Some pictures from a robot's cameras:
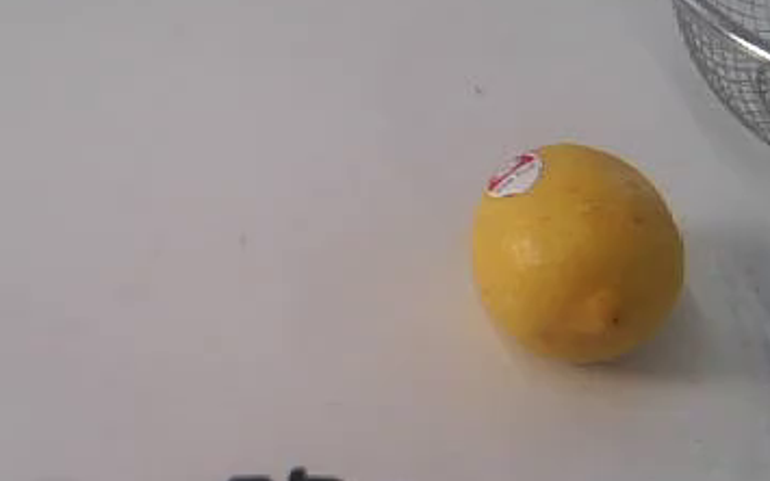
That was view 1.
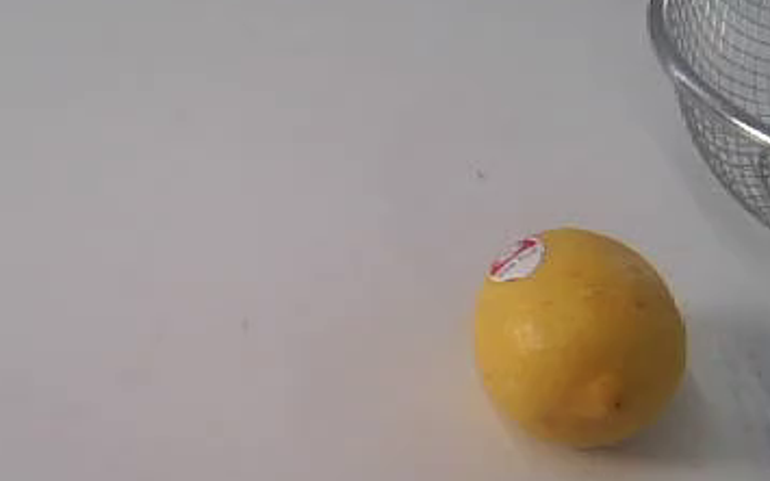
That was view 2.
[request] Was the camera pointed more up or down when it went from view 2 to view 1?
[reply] down
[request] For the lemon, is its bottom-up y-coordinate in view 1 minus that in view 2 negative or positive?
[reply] positive
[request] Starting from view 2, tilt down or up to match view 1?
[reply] down
